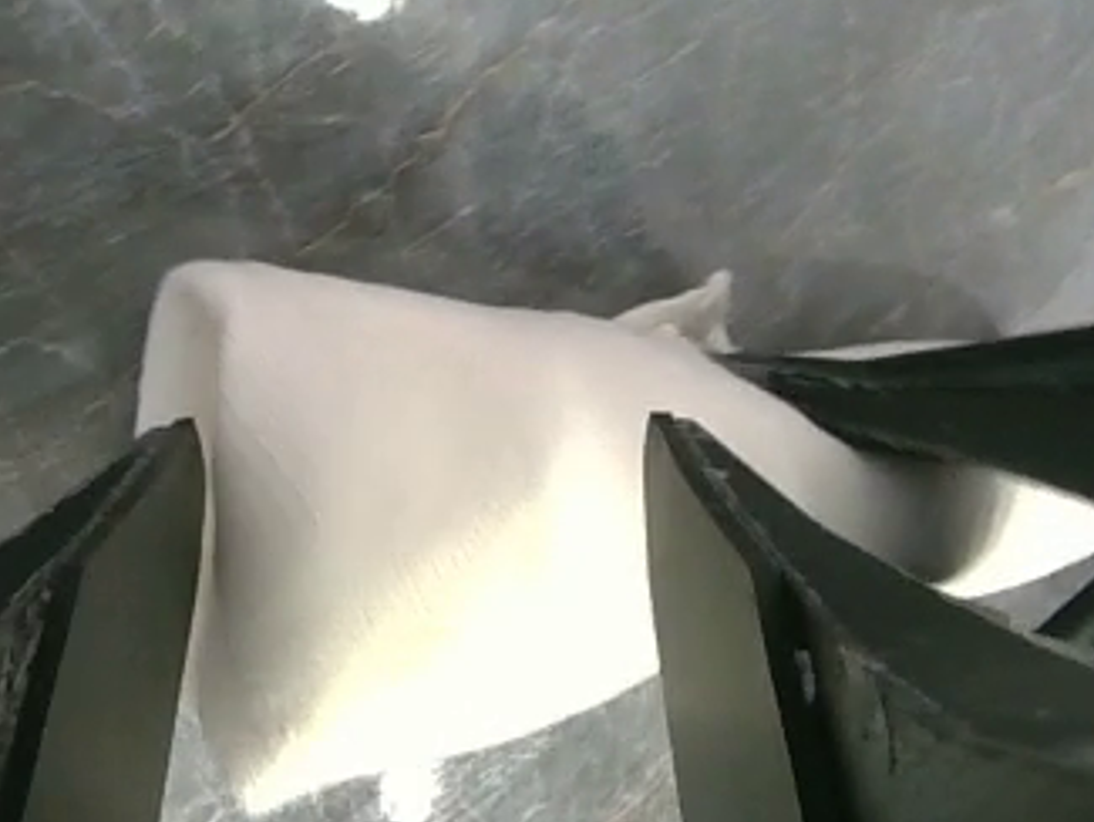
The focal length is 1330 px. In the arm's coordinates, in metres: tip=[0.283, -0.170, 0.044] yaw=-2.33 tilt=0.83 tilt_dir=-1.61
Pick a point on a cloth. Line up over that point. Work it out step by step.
Cloth: pixel (422, 537)
Going straight down, the gripper lands at: (379, 429)
Gap right in the picture ≈ 0.002 m
Gap up in the picture ≈ -0.012 m
Picture right, in the arm's axes = (cos(yaw), sin(yaw)) = (cos(-2.33), sin(-2.33)) = (-0.688, -0.725)
Picture up, in the arm's axes = (-sin(yaw), cos(yaw)) = (0.725, -0.688)
Move = gap right × picture right + gap up × picture up = 0.002 × (-0.688, -0.725) + (-0.012) × (0.725, -0.688) = (-0.010, 0.007) m
Goal = tip + move = (0.283, -0.170) + (-0.010, 0.007) = (0.273, -0.163) m
Distance to move = √((-0.010)² + 0.007²) = 0.012 m
Lined up before moving (within 0.02 m)? 0.012 < 0.02, so yes
